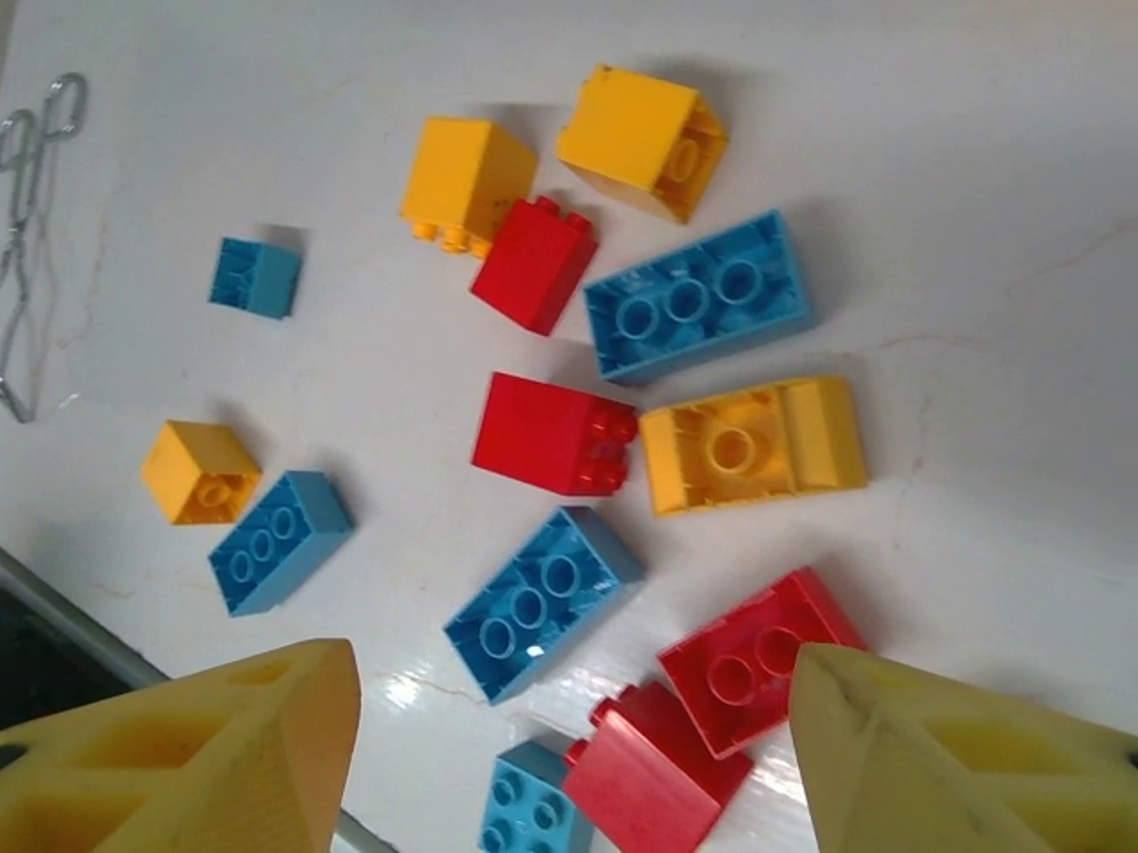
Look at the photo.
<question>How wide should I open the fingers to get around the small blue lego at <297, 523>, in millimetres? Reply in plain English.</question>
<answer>The breadth of the small blue lego at <297, 523> is about 37 mm.</answer>
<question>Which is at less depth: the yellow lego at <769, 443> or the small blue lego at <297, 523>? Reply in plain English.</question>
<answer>Out of the yellow lego at <769, 443> and the small blue lego at <297, 523>, closest to the camera is the yellow lego.</answer>
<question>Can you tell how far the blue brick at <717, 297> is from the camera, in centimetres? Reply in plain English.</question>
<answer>The range from the camera to the blue brick at <717, 297> is 20.7 cm.</answer>
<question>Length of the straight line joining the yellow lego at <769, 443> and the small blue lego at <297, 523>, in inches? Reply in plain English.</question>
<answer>distance from the yellow lego at <769, 443> to the small blue lego at <297, 523> is roughly 7.4 in</answer>
